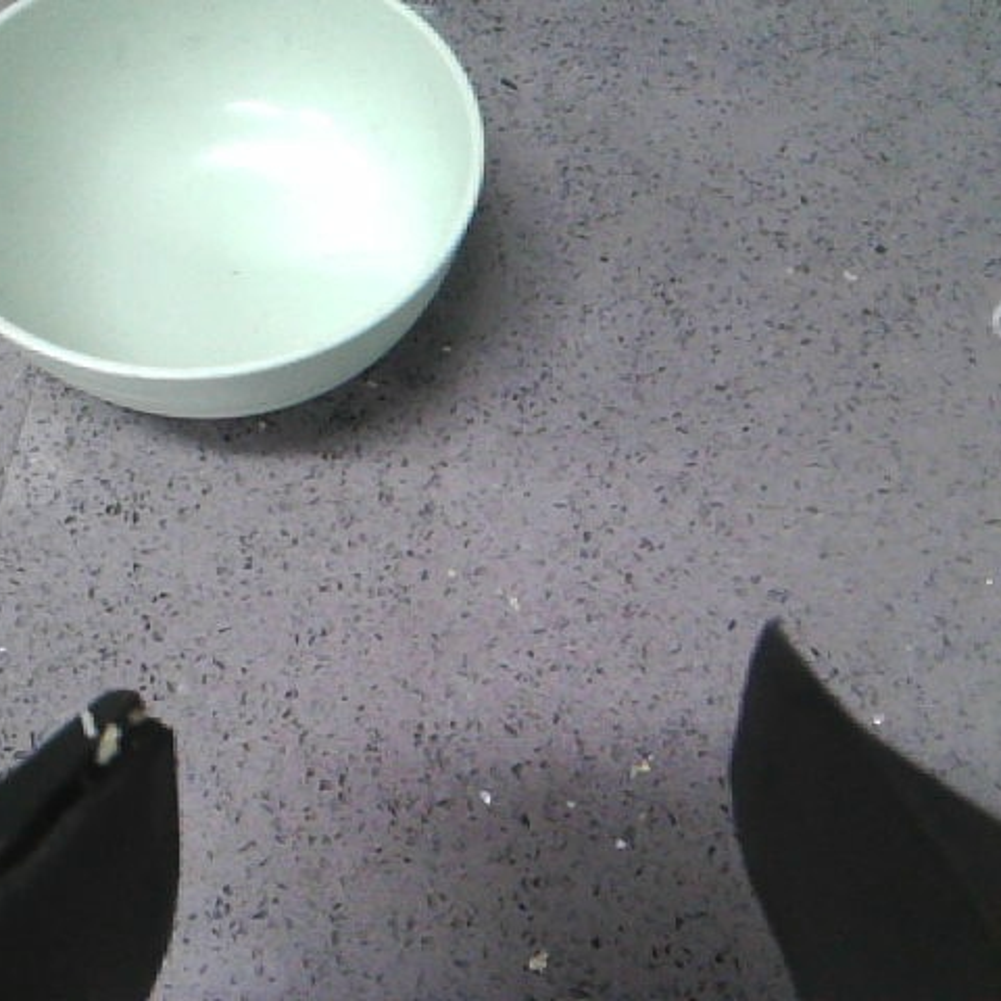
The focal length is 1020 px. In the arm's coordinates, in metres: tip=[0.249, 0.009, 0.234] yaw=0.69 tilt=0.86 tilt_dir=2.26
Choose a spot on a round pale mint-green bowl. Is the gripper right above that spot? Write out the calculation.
Round pale mint-green bowl: pixel (205, 203)
Going straight down, the gripper lands at: (453, 898)
Error right in the image ≈ -0.069 m
Error up in the image ≈ 0.191 m
Image right, in the arm's axes = (cos(yaw), sin(yaw)) = (cos(0.69), sin(0.69)) = (0.771, 0.637)
Image up, in the arm's axes = (-sin(yaw), cos(yaw)) = (-0.637, 0.771)
Move = error right * image right + error up * image up = -0.069 * (0.771, 0.637) + 0.191 * (-0.637, 0.771) = (-0.175, 0.103) m
Goal = tip + move = (0.249, 0.009) + (-0.175, 0.103) = (0.074, 0.112) m
Length of the move = sqrt((-0.175)^2 + 0.103^2) = 0.203 m
Lined up (within 0.02 m)? 0.203 >= 0.02, so no
